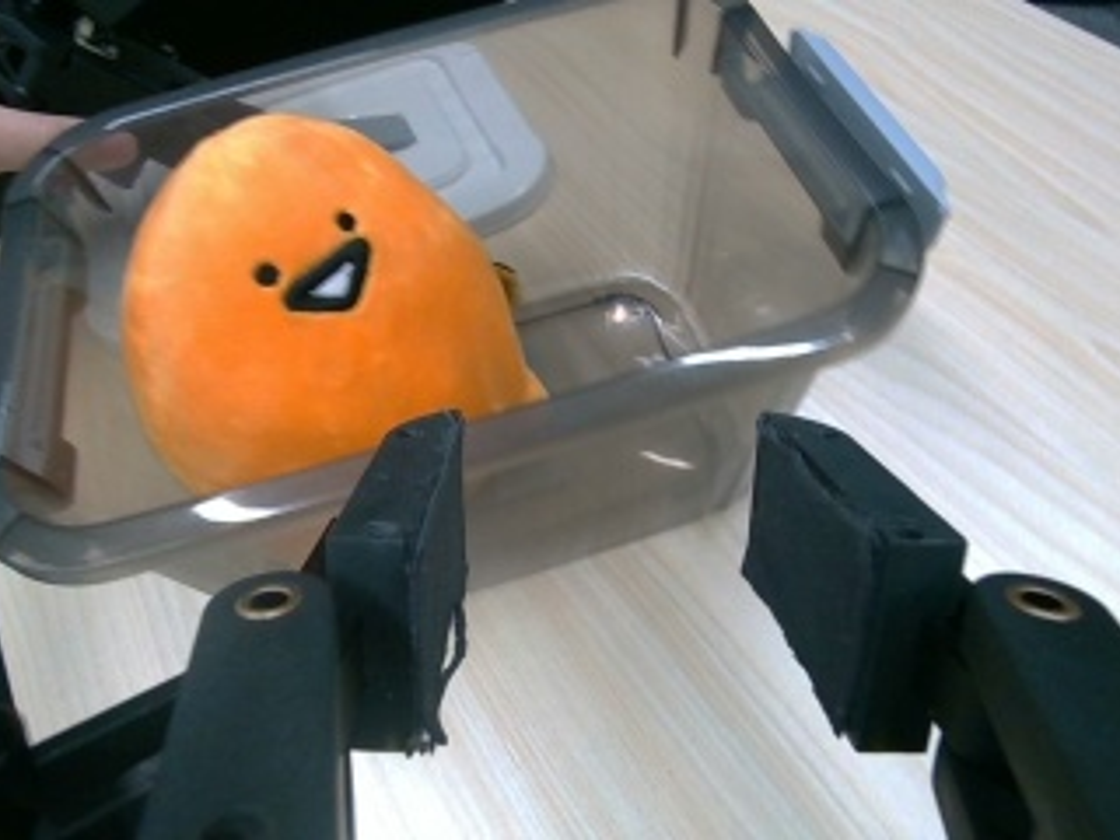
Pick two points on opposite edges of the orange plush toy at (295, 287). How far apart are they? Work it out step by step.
True size ≈ 10.5 cm
Edge pixels: (125, 337), (474, 235)
Apparent size = √((474 - 125)² + (337 - 235)²) = 364 px
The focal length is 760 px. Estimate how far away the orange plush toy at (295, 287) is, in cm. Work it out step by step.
Depth = focal length · true size / apparent size = 760 · 10.5 / 364 = 21.9 cm
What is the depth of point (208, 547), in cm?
16.5
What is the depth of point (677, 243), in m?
0.329
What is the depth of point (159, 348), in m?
0.204
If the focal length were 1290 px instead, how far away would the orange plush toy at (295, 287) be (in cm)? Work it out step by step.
Depth = focal length · true size / apparent size = 1290 · 10.5 / 364 = 37.2 cm
